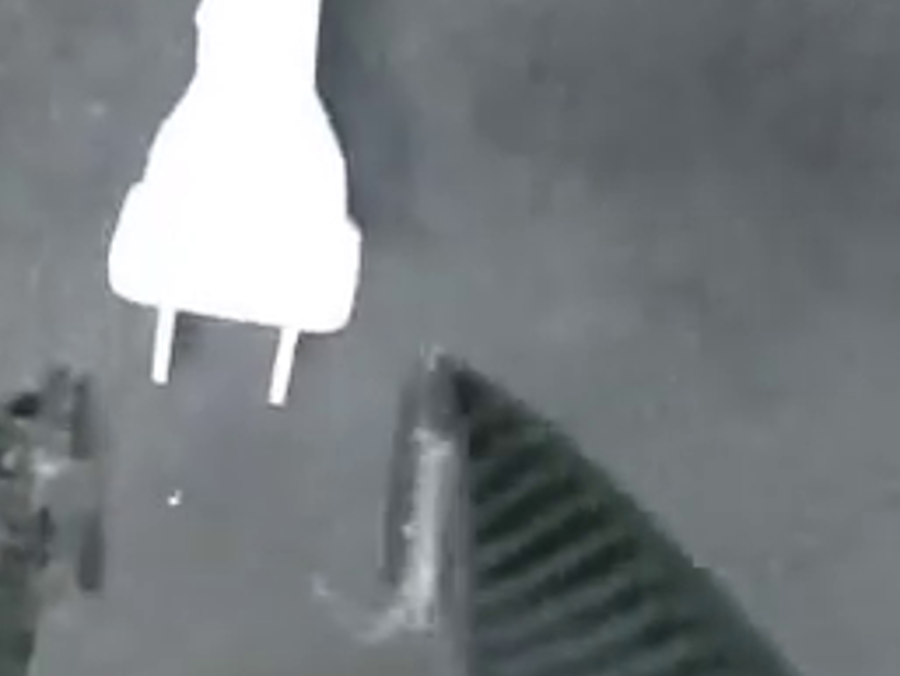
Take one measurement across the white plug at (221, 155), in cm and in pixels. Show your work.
Physical span: about 2.0 cm
Edge pixels: (154, 139), (345, 185)
Span in pixels = sqrt((345 - 154)^2 + (185 - 139)^2) = 196 px
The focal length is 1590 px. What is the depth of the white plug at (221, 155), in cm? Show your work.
Distance = focal length * physical span / span in pixels = 1590 * 2.0 / 196 = 16.2 cm
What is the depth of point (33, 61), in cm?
15.8
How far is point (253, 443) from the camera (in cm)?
18.1
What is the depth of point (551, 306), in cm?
16.8
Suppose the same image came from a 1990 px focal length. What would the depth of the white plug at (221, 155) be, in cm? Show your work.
Distance = focal length * physical span / span in pixels = 1990 * 2.0 / 196 = 20.3 cm
